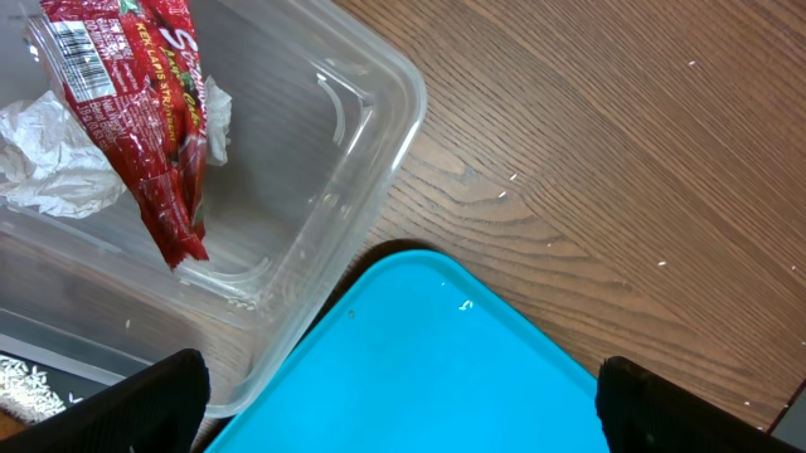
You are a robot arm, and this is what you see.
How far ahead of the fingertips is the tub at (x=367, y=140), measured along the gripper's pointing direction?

roughly 7.9 inches

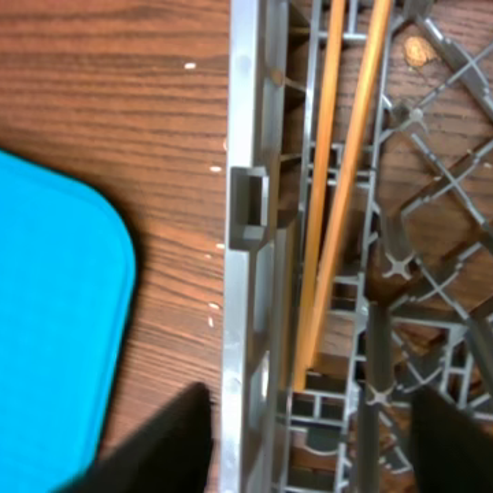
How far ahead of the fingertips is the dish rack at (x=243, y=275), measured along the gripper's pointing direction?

roughly 2.8 inches

